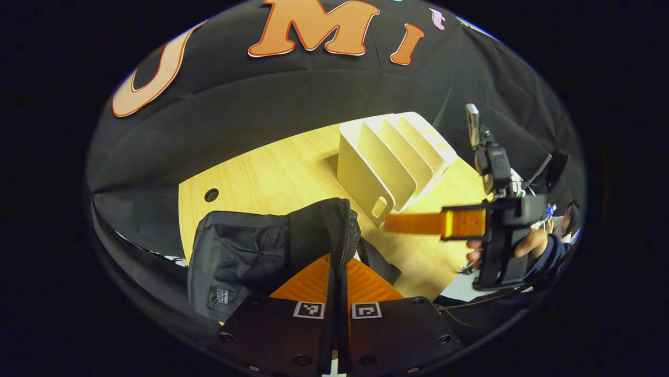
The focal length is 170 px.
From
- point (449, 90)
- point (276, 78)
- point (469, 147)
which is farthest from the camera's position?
point (469, 147)

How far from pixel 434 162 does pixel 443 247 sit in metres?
0.303

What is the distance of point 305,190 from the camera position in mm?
505

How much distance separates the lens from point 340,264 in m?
0.119

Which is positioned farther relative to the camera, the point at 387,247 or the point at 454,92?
the point at 454,92

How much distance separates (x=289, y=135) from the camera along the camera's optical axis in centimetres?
63.5

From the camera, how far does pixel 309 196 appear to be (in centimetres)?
49.2

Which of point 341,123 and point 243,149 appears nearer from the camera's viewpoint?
point 243,149

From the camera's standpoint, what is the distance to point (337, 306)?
73 millimetres

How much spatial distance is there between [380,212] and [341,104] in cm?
52.1

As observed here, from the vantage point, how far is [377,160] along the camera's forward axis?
1.477ft

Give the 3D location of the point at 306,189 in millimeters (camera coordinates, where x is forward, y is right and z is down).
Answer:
(508, -86, -8)

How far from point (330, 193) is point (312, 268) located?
1.300ft

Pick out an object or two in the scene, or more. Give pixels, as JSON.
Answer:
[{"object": "black fabric schoolbag", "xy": [245, 256]}]

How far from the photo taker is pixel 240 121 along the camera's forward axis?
43.7 cm

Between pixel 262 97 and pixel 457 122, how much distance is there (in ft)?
3.531

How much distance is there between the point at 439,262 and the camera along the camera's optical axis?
0.386m

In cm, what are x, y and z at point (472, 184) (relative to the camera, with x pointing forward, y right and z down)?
(56.8, 63.3, -3.9)
